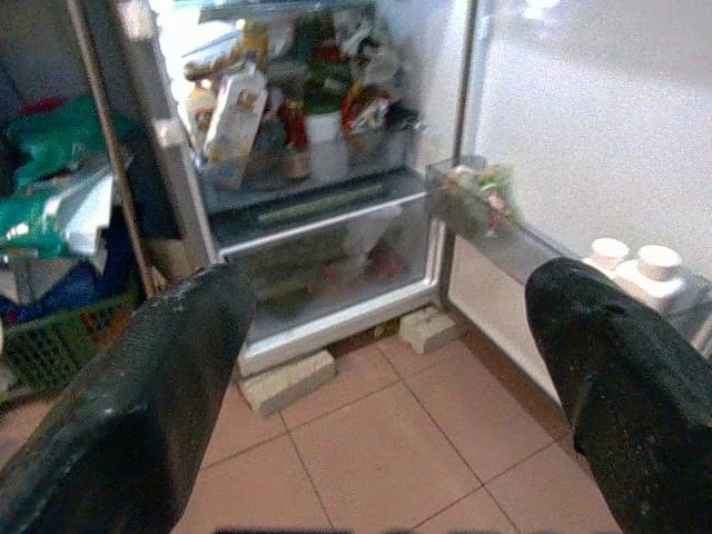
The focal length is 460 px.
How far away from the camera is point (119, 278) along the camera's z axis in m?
0.877

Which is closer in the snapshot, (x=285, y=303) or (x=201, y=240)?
(x=201, y=240)

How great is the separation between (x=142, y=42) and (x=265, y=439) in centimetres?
70.6

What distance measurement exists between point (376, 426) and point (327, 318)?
0.245m

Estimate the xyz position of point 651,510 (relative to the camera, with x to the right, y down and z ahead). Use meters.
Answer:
(0.040, 0.034, 0.062)

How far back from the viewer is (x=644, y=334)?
0.068 meters

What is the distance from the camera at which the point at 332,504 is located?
79.3 centimetres

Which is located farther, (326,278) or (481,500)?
(326,278)

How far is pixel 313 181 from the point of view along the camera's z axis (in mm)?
917

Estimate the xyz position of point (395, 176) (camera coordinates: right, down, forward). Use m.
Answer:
(0.074, -0.193, 0.988)

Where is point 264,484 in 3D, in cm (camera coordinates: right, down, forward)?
(-17.8, 40.3, 81.9)

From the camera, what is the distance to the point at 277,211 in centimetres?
87.4

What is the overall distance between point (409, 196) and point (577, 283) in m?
0.848

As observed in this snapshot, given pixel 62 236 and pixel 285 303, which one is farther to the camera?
pixel 285 303

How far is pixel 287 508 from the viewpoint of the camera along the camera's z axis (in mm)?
787

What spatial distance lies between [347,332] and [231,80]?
55.3 cm

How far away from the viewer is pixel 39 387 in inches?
35.23

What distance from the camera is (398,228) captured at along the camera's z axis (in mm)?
941

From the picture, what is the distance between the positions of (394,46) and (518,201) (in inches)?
16.31

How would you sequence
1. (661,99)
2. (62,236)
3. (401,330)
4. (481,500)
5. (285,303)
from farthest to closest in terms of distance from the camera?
1. (401,330)
2. (285,303)
3. (481,500)
4. (62,236)
5. (661,99)

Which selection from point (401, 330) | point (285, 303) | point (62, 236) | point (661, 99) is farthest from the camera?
point (401, 330)

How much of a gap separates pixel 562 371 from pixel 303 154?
32.96 inches

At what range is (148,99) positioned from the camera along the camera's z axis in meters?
0.586
